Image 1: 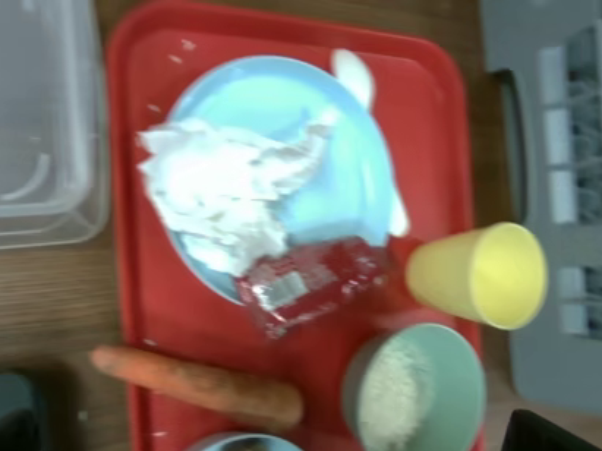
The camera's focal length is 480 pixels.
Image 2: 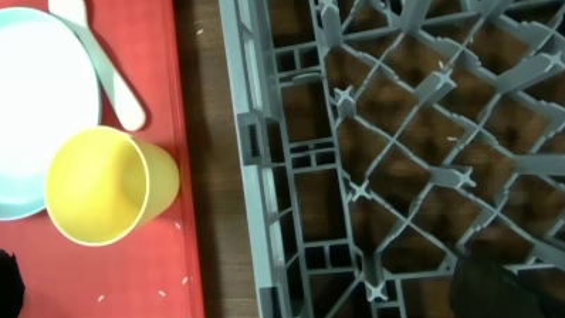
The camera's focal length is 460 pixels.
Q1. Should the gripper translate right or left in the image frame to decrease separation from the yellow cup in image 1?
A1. right

